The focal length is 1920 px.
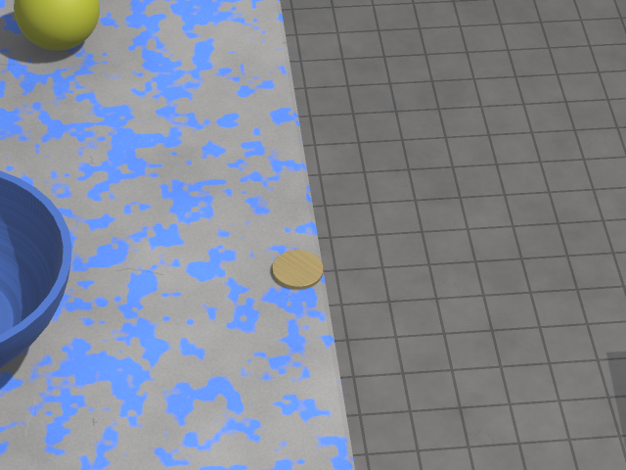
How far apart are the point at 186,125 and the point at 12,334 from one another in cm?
16.2

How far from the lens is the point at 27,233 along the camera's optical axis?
2.285ft

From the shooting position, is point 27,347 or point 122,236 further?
point 122,236

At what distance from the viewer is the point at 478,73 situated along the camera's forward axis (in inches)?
82.43

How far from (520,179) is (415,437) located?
36.4cm

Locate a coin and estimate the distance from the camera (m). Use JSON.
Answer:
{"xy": [297, 269], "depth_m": 0.714}

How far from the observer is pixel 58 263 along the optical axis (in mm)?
678

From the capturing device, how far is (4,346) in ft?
2.100

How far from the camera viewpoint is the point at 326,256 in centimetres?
188.9

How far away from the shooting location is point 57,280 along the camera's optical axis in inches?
25.90

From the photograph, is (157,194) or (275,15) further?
(275,15)

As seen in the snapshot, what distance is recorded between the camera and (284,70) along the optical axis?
31.50 inches

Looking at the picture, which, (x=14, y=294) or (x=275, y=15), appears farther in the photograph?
(x=275, y=15)

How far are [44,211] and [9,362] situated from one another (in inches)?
2.31

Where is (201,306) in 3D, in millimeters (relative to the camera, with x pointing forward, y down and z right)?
(702, 26, -41)

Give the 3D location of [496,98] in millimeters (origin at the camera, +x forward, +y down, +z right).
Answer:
(2065, -146, 197)

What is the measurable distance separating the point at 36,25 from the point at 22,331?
185 millimetres

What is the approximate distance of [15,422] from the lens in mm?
661
